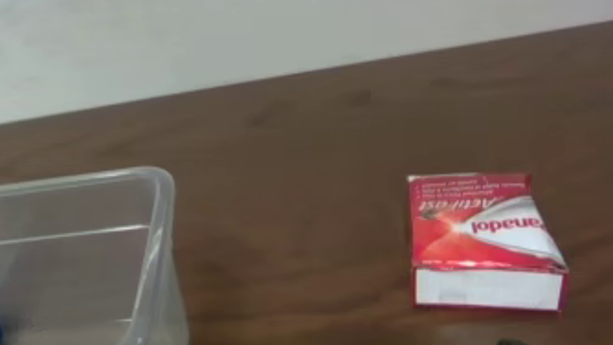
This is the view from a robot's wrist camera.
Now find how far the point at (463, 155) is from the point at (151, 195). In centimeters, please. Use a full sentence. Between the point at (151, 195) and the point at (463, 155), the distance is 25.9 cm.
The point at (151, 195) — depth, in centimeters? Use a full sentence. The z-distance from the camera to the point at (151, 195) is 28.4 cm.
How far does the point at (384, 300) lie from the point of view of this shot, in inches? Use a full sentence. The range from the camera to the point at (384, 300) is 13.6 in.
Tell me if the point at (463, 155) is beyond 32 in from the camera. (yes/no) No.
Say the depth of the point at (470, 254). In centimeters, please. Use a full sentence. Seen from the camera, the point at (470, 254) lies at a depth of 31.9 cm.
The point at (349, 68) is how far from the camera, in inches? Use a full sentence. The range from the camera to the point at (349, 68) is 24.3 in.
